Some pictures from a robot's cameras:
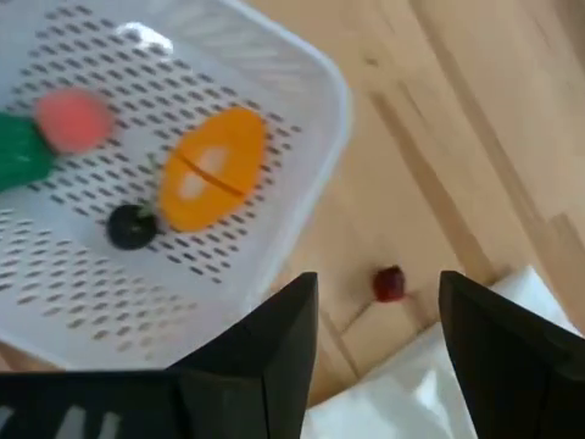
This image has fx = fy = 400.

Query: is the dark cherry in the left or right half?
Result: left
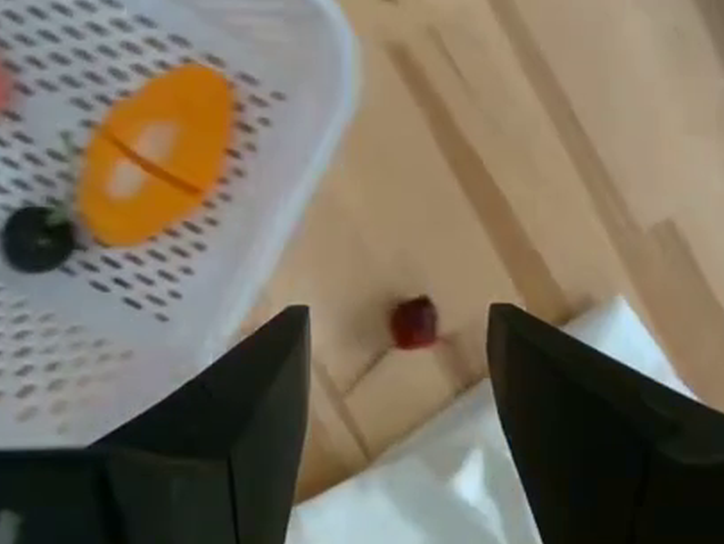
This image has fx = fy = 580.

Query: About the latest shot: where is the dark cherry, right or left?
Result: left
